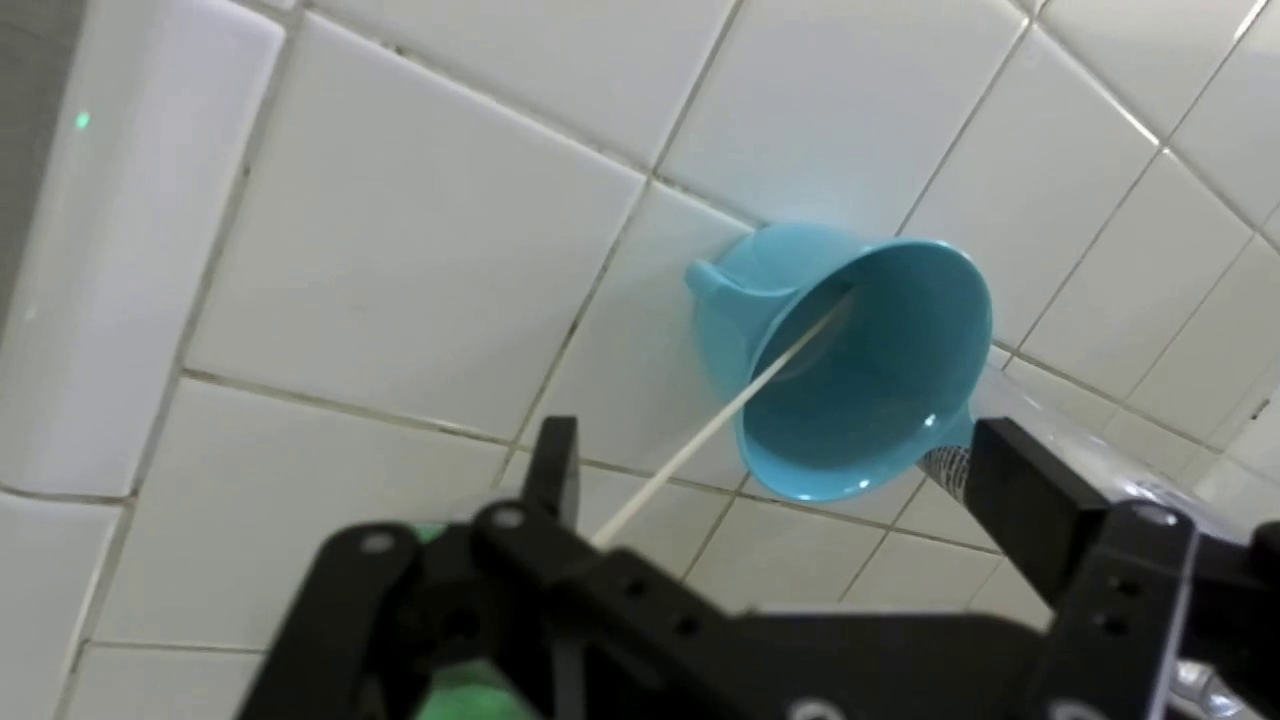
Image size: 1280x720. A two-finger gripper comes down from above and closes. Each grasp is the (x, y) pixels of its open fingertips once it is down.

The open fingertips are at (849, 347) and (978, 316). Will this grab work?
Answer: Yes

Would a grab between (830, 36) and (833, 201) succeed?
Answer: No

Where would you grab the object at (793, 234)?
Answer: [[799, 168], [802, 307]]

